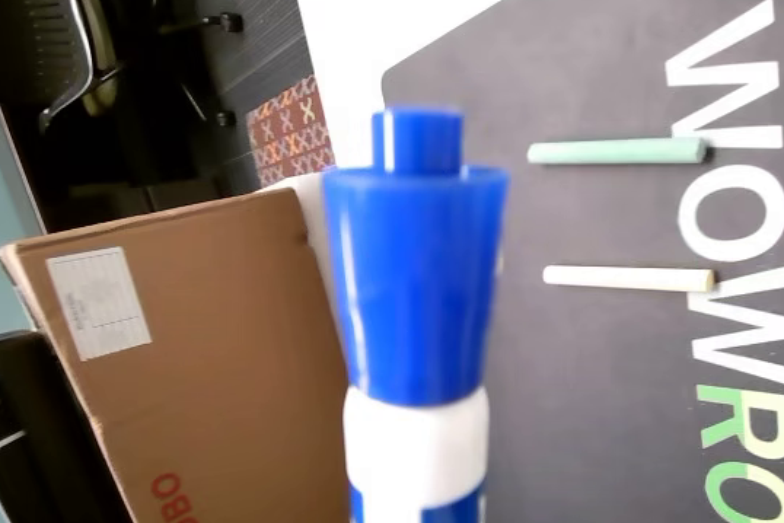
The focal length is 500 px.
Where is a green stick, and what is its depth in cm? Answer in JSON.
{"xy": [617, 150], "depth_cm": 22.7}
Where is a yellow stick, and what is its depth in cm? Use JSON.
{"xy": [628, 278], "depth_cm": 24.0}
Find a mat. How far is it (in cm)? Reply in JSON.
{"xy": [588, 414], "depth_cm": 29.6}
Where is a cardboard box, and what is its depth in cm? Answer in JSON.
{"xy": [179, 414], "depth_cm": 44.3}
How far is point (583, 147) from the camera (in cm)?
23.9
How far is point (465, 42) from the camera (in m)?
0.271
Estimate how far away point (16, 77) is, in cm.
153.2
